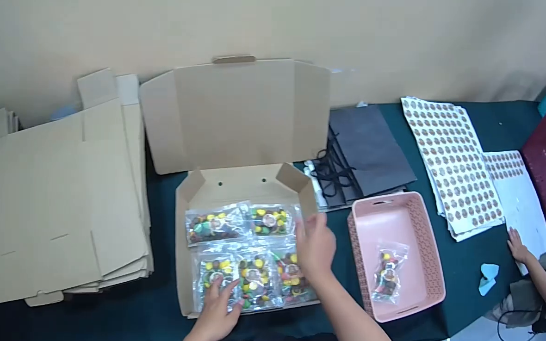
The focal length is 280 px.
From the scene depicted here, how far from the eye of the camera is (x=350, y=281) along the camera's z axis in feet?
2.36

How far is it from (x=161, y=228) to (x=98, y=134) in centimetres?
30.2

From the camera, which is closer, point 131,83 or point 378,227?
point 131,83

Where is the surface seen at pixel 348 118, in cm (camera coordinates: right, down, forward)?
(24.8, -16.8, 89.7)

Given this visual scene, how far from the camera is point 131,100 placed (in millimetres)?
584

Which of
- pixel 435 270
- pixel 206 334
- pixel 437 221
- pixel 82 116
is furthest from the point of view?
pixel 437 221

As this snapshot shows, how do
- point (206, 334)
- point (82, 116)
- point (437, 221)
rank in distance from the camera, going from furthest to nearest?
1. point (437, 221)
2. point (82, 116)
3. point (206, 334)

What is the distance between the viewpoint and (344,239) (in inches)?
29.62

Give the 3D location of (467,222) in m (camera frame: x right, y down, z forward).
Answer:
(0.647, 0.170, 0.764)

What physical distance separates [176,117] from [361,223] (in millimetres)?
550

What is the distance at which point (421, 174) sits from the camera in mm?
820

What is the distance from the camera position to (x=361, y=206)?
739 millimetres

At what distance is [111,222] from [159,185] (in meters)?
0.28

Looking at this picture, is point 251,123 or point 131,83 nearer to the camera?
point 131,83

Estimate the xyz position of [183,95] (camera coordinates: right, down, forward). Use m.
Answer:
(-0.224, -0.188, 0.670)

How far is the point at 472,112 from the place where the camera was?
171.3cm

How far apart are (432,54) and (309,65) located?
1.408 feet

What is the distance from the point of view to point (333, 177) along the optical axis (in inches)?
31.21

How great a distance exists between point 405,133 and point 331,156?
0.31m

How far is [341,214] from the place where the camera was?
77.5 centimetres

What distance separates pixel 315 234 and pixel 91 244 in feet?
1.39

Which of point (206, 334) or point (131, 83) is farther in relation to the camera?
point (131, 83)

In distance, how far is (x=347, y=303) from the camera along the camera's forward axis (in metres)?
0.45
